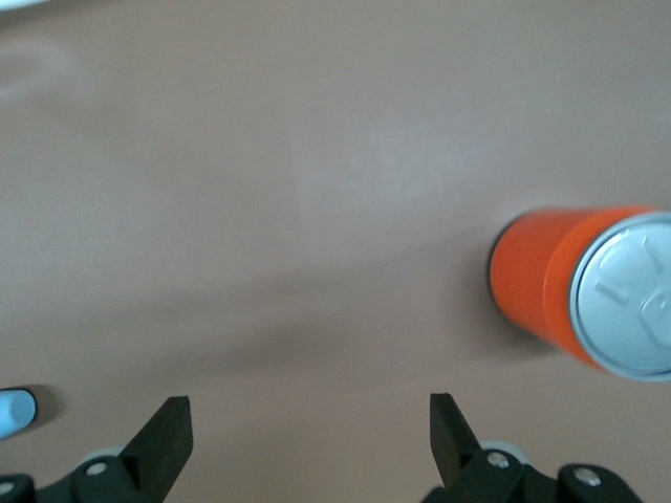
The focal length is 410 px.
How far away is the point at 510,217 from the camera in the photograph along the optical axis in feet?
1.896

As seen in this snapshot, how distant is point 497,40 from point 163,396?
709 mm

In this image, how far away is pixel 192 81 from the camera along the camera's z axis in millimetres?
563

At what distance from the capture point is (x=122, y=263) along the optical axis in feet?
1.950

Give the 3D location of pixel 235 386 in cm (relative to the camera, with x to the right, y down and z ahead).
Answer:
(-15.6, 20.2, 61.2)

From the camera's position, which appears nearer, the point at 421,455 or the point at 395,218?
the point at 395,218

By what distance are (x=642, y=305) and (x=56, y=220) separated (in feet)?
2.431

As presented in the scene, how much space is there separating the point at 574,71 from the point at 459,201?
0.235 metres

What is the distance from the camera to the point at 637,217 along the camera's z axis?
0.383 meters

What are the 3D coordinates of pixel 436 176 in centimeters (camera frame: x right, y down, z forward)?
(13.9, -10.8, 57.4)

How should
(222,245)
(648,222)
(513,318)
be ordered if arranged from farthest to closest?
(222,245)
(513,318)
(648,222)

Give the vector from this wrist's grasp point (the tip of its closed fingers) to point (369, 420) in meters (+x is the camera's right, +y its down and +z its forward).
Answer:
(0.059, 0.195, 0.452)

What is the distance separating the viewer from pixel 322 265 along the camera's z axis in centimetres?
59.0

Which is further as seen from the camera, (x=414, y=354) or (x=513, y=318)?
(x=414, y=354)

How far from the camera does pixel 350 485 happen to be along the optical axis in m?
0.628

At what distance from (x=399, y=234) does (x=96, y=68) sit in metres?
0.486

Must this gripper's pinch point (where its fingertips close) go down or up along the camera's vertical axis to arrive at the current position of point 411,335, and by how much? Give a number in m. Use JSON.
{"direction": "down", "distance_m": 0.062}

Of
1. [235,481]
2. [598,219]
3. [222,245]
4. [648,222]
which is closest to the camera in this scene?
[648,222]

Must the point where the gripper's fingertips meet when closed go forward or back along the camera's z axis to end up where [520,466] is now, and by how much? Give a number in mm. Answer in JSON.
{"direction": "back", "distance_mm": 64}

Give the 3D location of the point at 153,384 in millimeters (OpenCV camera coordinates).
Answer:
(-281, 200, 614)

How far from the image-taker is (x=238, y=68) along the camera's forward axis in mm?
561

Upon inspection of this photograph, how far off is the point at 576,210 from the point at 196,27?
54.8 cm

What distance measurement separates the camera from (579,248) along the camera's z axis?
1.307ft

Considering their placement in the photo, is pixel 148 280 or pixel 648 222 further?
pixel 148 280

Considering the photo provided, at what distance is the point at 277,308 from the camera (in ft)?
1.962

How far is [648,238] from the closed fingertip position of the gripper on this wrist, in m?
0.383

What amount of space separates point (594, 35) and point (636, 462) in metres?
0.631
